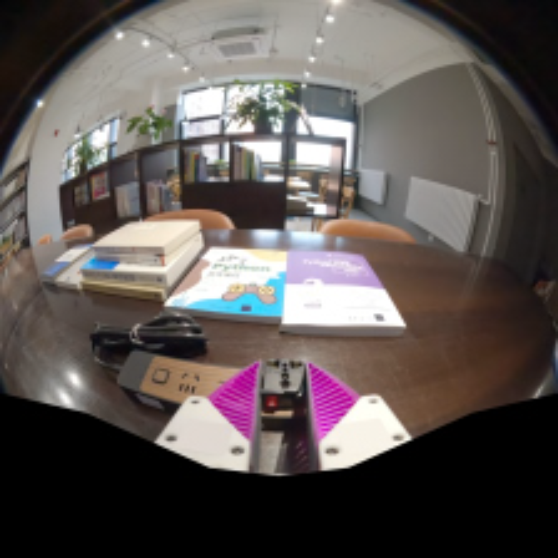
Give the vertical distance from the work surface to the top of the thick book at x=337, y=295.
0.018 meters
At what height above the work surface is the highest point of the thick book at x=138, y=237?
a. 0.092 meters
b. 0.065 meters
a
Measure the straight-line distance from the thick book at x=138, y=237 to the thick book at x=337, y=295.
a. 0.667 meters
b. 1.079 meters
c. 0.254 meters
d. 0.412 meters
d
